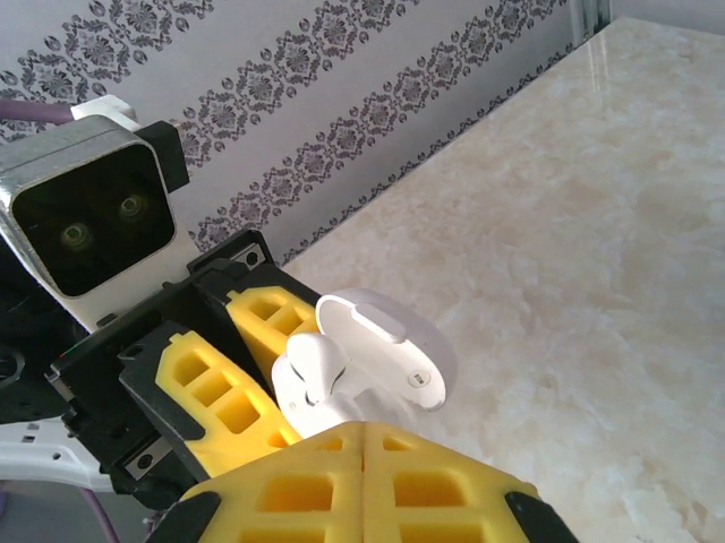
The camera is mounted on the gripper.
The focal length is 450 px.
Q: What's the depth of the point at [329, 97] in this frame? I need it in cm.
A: About 61.6 cm.
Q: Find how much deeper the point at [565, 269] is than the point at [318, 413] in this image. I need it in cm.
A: About 34.3 cm.
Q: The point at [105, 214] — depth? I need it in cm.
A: About 13.8 cm.
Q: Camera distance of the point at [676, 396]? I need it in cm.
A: About 34.6 cm.
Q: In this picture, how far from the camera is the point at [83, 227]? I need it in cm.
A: About 13.4 cm.
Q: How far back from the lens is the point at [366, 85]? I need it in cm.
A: About 62.7 cm.
